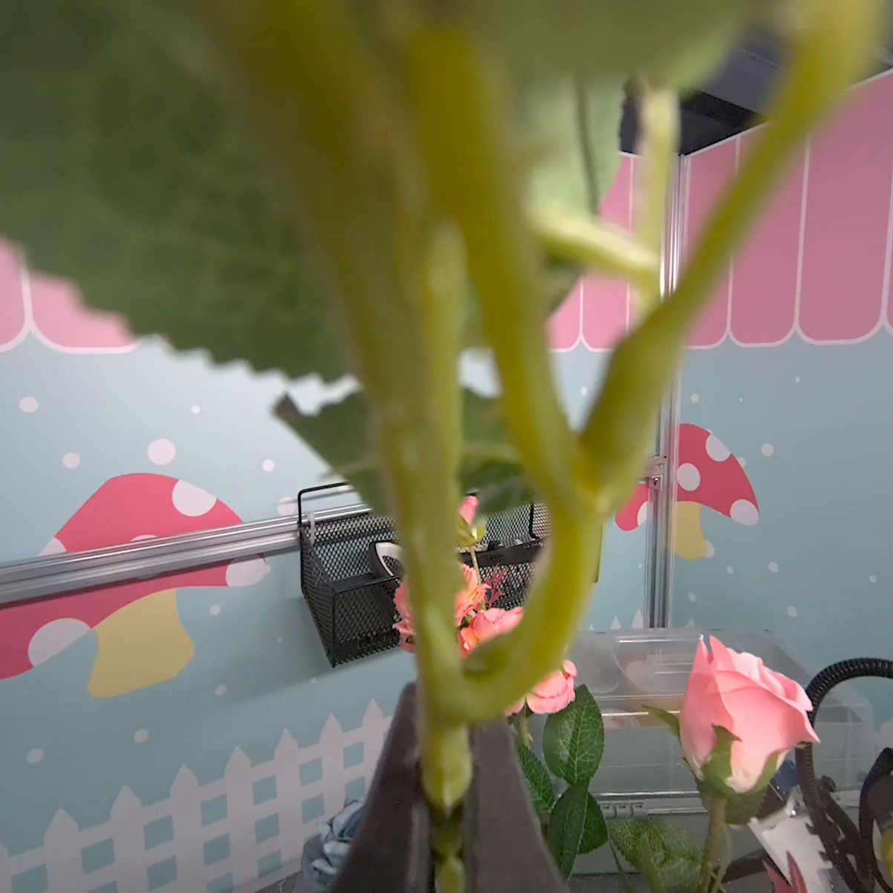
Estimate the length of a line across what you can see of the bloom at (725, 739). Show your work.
Physical span ~ 5.6 cm
Edge pixels: (700, 778), (772, 671)
Span in pixels = sqrt((772 - 700)**2 + (778 - 671)**2) = 129 px
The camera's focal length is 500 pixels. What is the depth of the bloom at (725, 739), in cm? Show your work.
Distance = focal length * physical span / span in pixels = 500 * 5.6 / 129 = 21.7 cm
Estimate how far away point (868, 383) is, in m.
0.658
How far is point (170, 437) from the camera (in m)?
0.572
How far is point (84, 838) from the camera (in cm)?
56.0
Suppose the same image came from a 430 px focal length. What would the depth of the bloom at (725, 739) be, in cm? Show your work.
Distance = focal length * physical span / span in pixels = 430 * 5.6 / 129 = 18.7 cm
